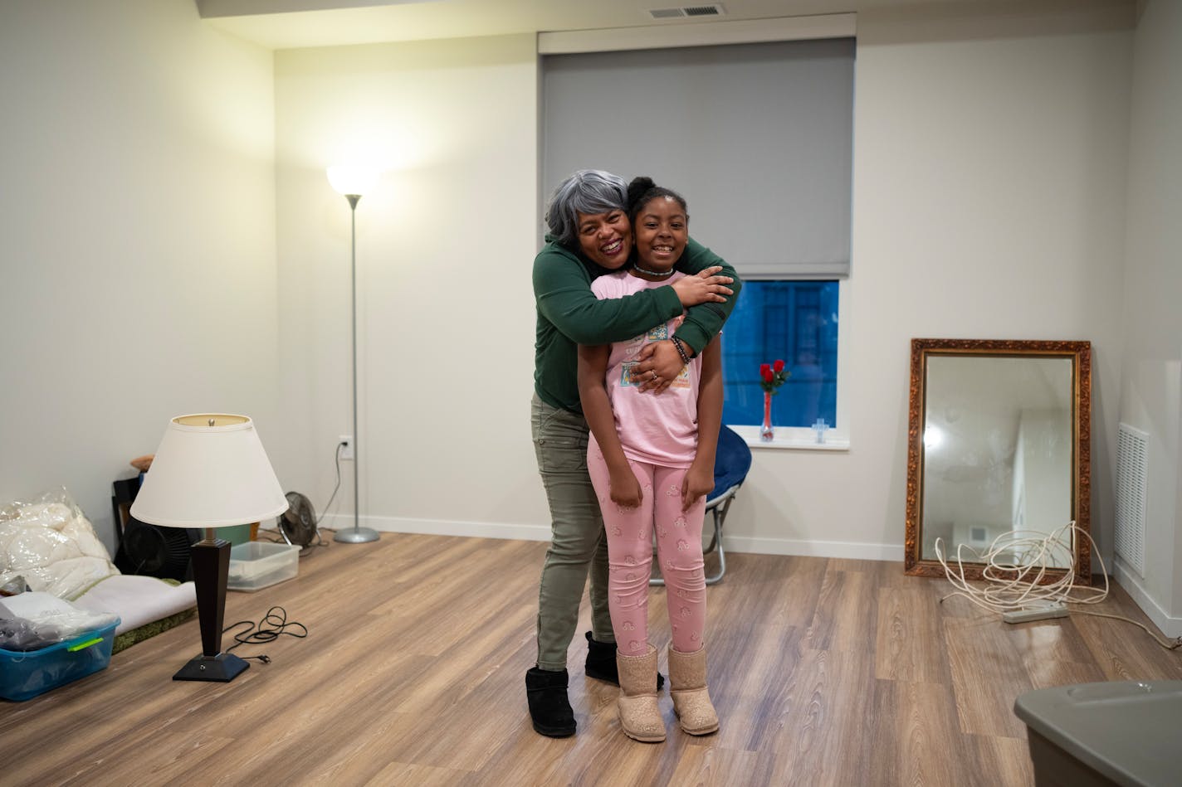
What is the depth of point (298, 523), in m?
4.547
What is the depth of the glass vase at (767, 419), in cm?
464.5
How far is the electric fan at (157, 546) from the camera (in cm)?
383.4
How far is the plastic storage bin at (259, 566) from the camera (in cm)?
400.4
